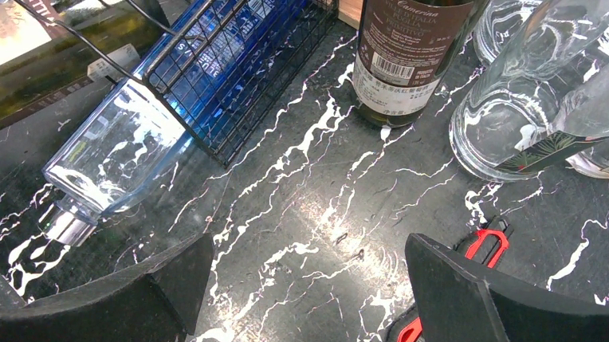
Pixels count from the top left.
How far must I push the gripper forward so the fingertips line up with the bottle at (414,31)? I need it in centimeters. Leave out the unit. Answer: 11.6
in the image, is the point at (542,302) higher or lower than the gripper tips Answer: lower
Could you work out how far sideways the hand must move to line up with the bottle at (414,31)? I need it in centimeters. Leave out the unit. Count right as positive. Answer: 6.2
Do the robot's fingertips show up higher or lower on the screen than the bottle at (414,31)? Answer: lower
